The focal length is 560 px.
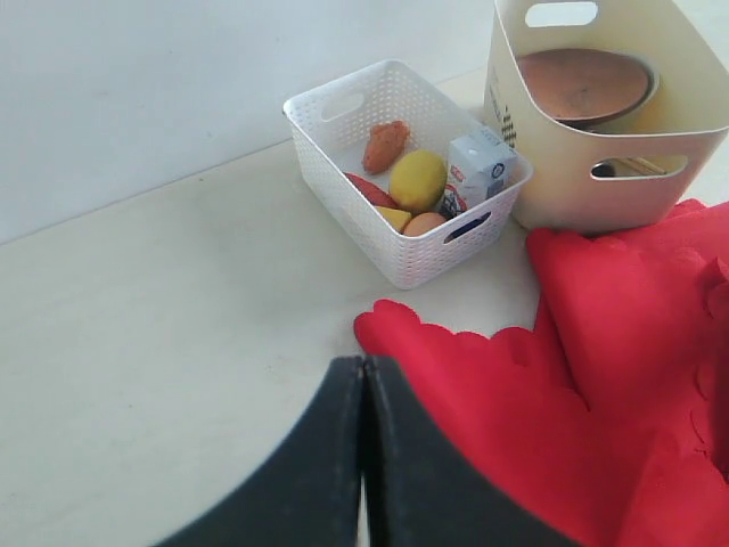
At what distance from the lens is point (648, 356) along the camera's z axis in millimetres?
458

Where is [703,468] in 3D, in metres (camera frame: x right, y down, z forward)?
(0.243, 0.158, 0.404)

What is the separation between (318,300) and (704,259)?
35.3 centimetres

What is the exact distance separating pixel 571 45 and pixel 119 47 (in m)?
0.475

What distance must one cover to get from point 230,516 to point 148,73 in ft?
1.713

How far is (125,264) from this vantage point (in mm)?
545

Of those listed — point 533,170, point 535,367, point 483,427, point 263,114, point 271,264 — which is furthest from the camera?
point 263,114

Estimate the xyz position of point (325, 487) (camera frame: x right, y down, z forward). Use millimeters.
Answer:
(-5, 30, 70)

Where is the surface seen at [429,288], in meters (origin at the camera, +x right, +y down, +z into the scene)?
(0.063, 0.038, 0.523)

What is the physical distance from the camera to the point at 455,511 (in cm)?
6.5

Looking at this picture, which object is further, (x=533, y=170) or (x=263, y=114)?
(x=263, y=114)

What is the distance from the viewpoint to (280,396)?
1.506ft

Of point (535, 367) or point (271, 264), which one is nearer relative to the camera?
point (535, 367)

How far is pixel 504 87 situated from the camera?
0.546 m

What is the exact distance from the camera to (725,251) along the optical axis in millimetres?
520

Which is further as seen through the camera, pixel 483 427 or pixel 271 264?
pixel 271 264

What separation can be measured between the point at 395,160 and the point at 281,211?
139mm

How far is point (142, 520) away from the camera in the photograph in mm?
403

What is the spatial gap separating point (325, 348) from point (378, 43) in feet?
1.147

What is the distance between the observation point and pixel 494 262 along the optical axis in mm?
541

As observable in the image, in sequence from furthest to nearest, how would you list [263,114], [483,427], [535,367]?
[263,114], [535,367], [483,427]

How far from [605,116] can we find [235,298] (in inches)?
15.53

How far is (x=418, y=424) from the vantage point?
0.088m
